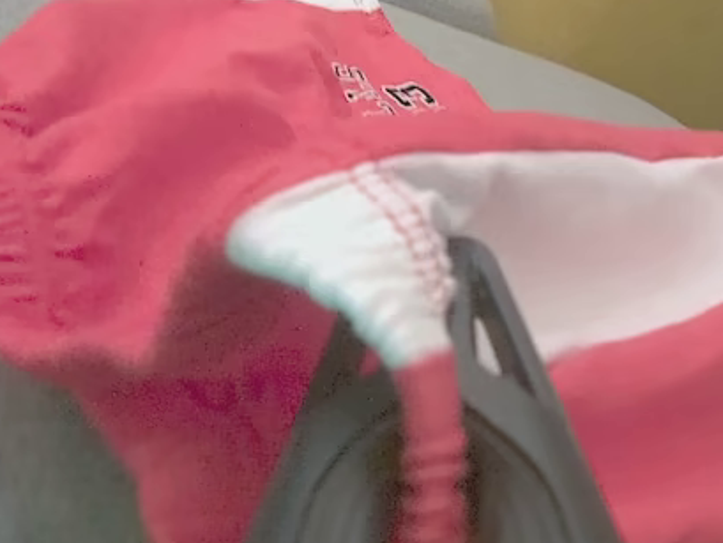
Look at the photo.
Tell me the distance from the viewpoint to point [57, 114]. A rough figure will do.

19 cm.

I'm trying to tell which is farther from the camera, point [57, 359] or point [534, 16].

Point [534, 16].

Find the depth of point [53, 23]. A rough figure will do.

20 cm.

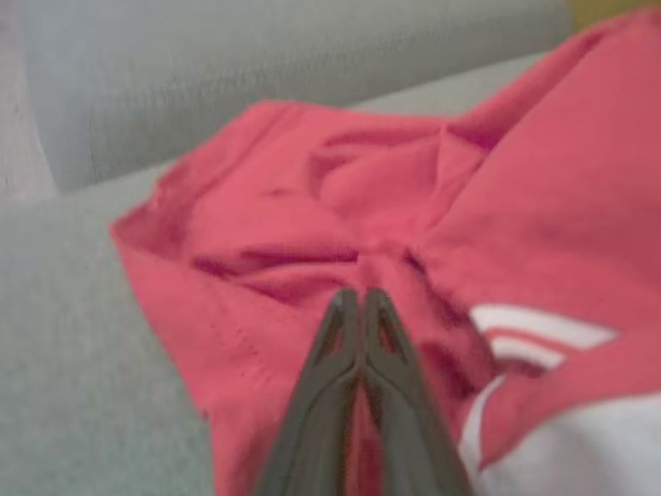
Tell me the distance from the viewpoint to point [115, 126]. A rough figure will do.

31 cm.

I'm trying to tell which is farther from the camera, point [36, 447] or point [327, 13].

Point [327, 13].

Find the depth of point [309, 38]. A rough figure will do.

35 cm.

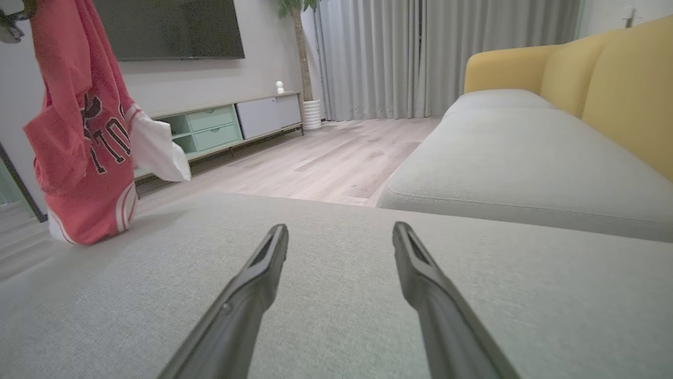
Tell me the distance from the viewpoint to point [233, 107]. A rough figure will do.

221 cm.

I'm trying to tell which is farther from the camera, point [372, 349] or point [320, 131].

Point [320, 131].

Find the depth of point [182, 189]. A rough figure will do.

179 cm.

